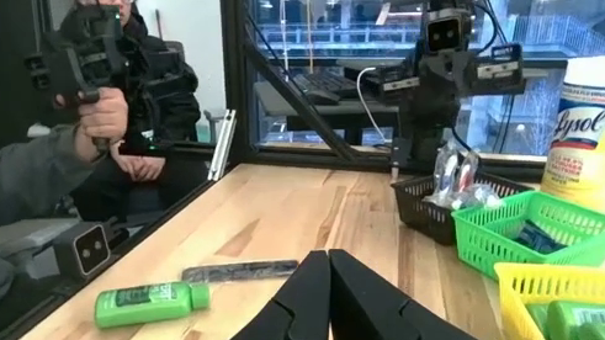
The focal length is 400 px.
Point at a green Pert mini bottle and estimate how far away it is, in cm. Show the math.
Position in the image: (154, 303)
Opposite edges: (95, 311), (208, 295)
Apparent size = √((208 − 95)² + (311 − 295)²) = 114 px
Real size ≈ 10.0 cm
Depth = focal length × real size / apparent size = 400 × 10.0 / 114 = 35.1 cm
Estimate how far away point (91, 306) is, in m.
0.398
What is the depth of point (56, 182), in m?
0.592
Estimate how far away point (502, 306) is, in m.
0.345
